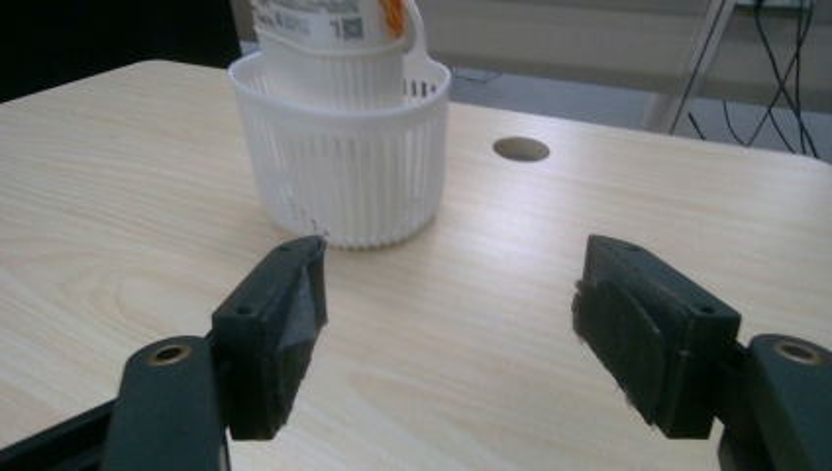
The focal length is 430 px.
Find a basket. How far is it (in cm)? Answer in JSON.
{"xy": [338, 163], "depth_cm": 23.3}
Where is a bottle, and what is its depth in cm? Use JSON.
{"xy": [324, 38], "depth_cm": 19.4}
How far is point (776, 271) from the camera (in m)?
0.258
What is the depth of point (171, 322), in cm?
22.3
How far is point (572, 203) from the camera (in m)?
0.311
